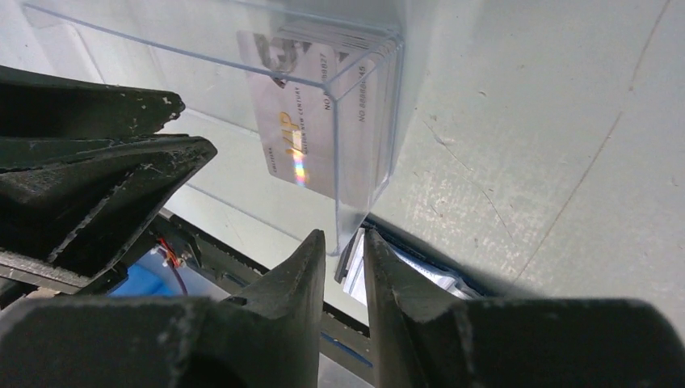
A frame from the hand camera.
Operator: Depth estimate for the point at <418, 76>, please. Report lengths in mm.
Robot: 162 millimeters.
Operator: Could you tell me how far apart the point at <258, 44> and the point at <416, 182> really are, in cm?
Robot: Just about 11.1 centimeters.
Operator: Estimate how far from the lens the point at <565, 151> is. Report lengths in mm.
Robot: Close to 149 millimeters.
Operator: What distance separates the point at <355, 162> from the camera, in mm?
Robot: Depth: 175 millimeters.
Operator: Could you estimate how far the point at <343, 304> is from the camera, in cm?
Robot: I'd say 35.4 centimeters.
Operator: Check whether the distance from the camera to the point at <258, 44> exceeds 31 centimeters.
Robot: nope
